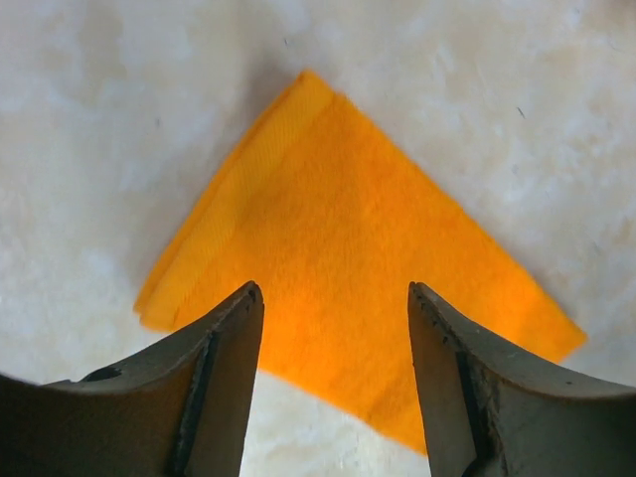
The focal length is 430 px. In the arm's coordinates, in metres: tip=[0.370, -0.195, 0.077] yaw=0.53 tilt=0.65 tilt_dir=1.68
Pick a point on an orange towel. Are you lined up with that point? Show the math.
Orange towel: pixel (323, 221)
Where the gripper would land if lowered straight down: (296, 244)
Gap right in the image ≈ 0.014 m
Gap up in the image ≈ 0.010 m
Image right, in the arm's axes = (cos(yaw), sin(yaw)) = (cos(0.53), sin(0.53)) = (0.863, 0.506)
Image up, in the arm's axes = (-sin(yaw), cos(yaw)) = (-0.506, 0.863)
Move = gap right × image right + gap up × image up = 0.014 × (0.863, 0.506) + 0.010 × (-0.506, 0.863) = (0.007, 0.016) m
Goal = tip + move = (0.370, -0.195) + (0.007, 0.016) = (0.377, -0.179) m
Length of the move = √(0.007² + 0.016²) = 0.017 m
Lined up (within 0.02 m)? 0.017 < 0.02, so yes
